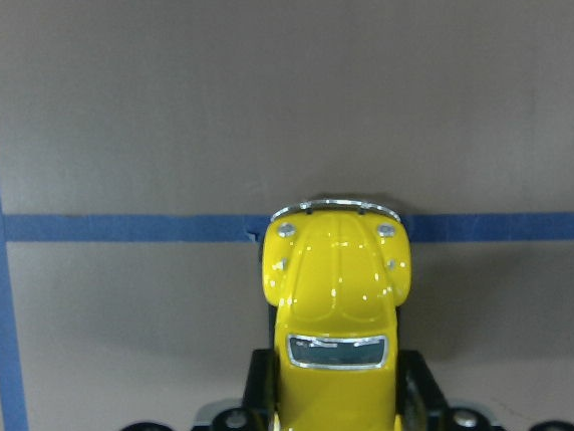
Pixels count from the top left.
Prompt: Camera-wise, point (x=493, y=154) or point (x=375, y=391), which is closer? Tell me briefly.
Response: Point (x=375, y=391) is in front.

Prompt: Is point (x=356, y=398) more in the foreground than point (x=570, y=301)? True or false?
Response: True.

Prompt: Check if point (x=140, y=12) is closer to camera than point (x=391, y=354). True or false?
Response: False.

Prompt: Estimate how far from the lens point (x=485, y=180) is. Tell me briefly.
Response: Estimated at 16.0 centimetres.

Prompt: Can you measure point (x=356, y=398) to point (x=391, y=354)? Tell me briefly.
Response: I'd say 1.8 centimetres.

